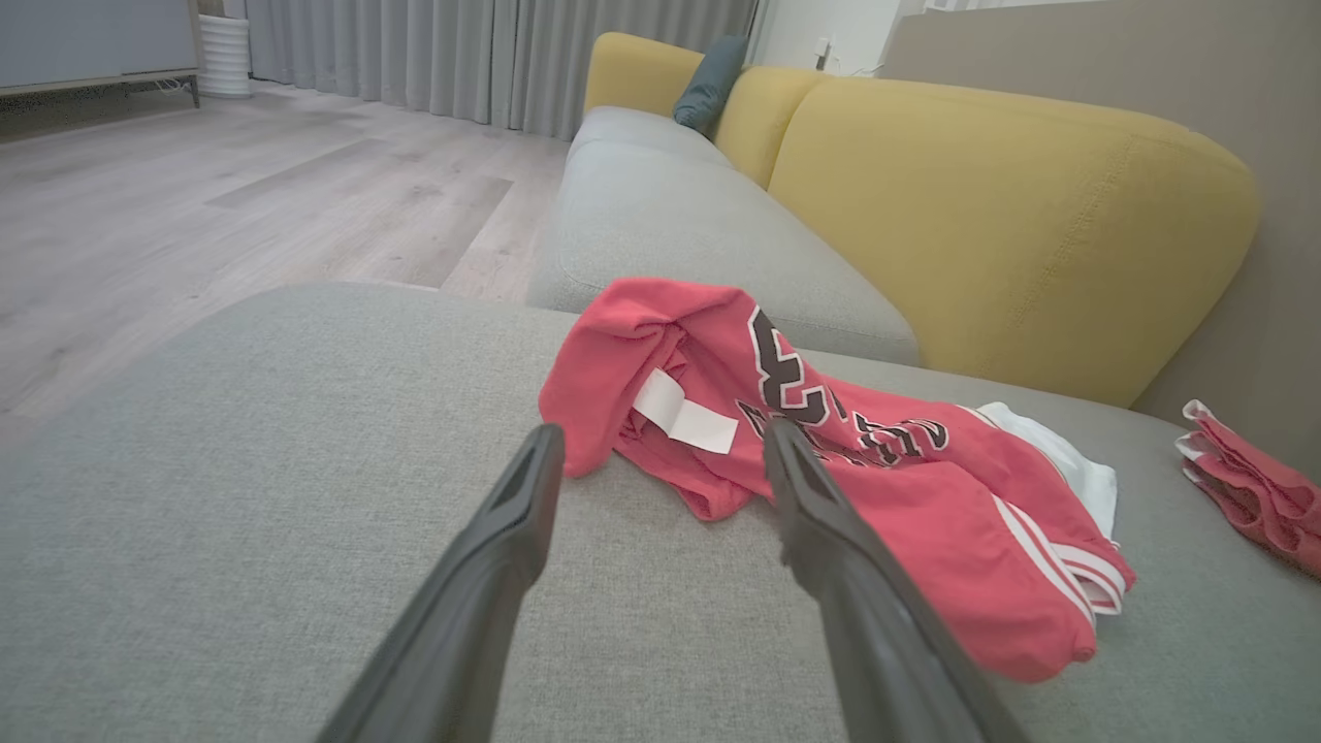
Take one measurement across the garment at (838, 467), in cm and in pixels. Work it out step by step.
Actual size ≈ 31.7 cm
Endpoints: (565, 342), (1122, 597)
Size in pixels = √((1122 - 565)² + (597 - 342)²) = 613 px
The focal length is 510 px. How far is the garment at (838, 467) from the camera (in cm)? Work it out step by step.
Depth = focal length · actual size / size in pixels = 510 · 31.7 / 613 = 26.4 cm
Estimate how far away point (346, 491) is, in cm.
23.9
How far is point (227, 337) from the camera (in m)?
0.333
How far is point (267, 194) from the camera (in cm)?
152.2
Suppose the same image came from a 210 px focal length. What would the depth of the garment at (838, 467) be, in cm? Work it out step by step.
Depth = focal length · actual size / size in pixels = 210 · 31.7 / 613 = 10.9 cm
